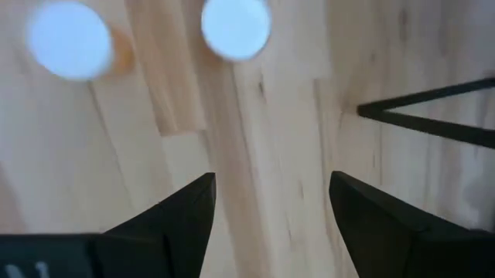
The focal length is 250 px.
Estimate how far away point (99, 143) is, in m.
0.227
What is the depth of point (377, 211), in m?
0.072
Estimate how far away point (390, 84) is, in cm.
26.4
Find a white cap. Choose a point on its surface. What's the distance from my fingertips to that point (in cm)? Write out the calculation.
Where the fingertips would meet: pixel (276, 183), depth ≈ 10.9 cm
White cap: pixel (69, 35), depth ≈ 14.4 cm
Ahead = object depth - fingertip depth = 14.4 - 10.9 = 3.5 cm
Right of the fingertips ≈ -11.6 cm
Down from the fingertips ≈ -8.0 cm
Total distance = √(ahead² + right² + down²) = √(3.5² + (-11.6)² + (-8.0)²) = 14.5 cm
